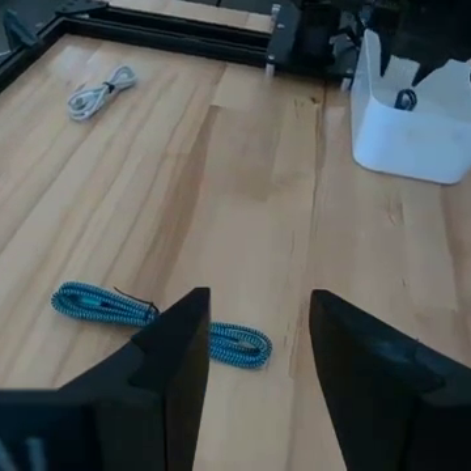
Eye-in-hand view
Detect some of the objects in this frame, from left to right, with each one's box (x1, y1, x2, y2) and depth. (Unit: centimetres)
- blue cable bundle: [51, 281, 272, 369], 31.1 cm
- white cable bundle: [67, 65, 137, 122], 49.3 cm

